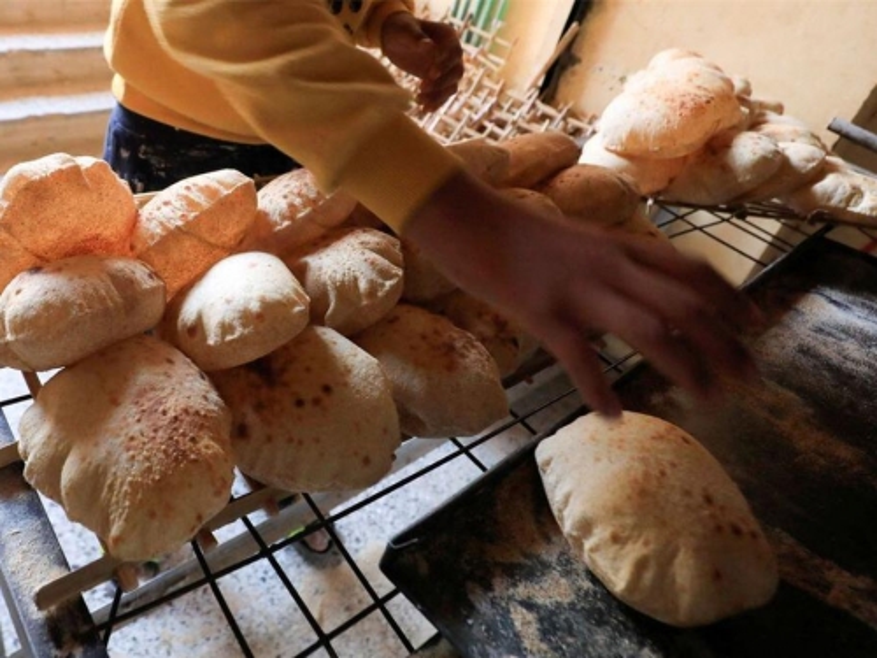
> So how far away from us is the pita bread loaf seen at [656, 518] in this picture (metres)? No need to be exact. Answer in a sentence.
From the viewpoint of this photo, the pita bread loaf seen at [656, 518] is 0.51 metres away.
